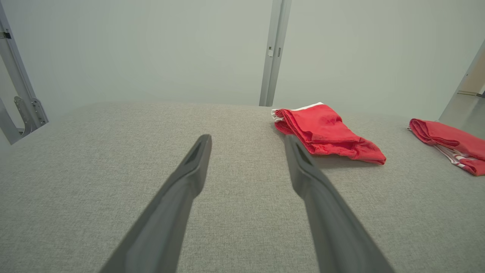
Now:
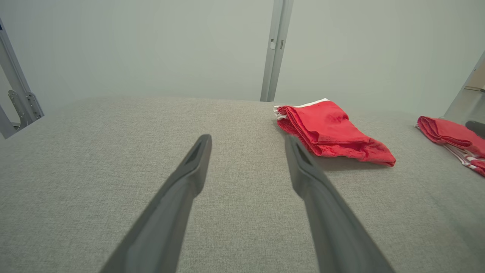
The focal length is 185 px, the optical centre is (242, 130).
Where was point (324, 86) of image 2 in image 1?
[321, 91]
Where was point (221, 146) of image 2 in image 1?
[222, 147]
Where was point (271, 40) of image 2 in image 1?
[269, 48]
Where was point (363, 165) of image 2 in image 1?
[355, 164]
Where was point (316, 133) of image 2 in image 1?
[310, 133]
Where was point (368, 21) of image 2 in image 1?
[361, 29]
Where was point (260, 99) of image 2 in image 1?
[259, 104]
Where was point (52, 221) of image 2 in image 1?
[66, 213]
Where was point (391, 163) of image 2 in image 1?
[382, 162]
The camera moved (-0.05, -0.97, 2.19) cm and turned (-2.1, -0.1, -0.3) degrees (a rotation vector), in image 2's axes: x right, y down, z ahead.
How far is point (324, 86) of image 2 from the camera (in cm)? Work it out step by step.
Same point in image 1: (321, 91)
Lens distortion: small
Without the rotation = (321, 91) rotated by (2.1, 0.1, 0.3) degrees = (322, 84)
Disparity in x = 322 - 324 = -2 px, too small to triangulate
Depth ~ 83.5 cm
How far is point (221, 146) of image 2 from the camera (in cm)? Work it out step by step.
Same point in image 1: (222, 147)
Lens distortion: small
Without the rotation = (222, 147) rotated by (2.1, 0.1, 0.3) degrees = (222, 140)
Disparity in y = 140 - 146 = -6 px, too small to triangulate
Depth ~ 30.8 cm
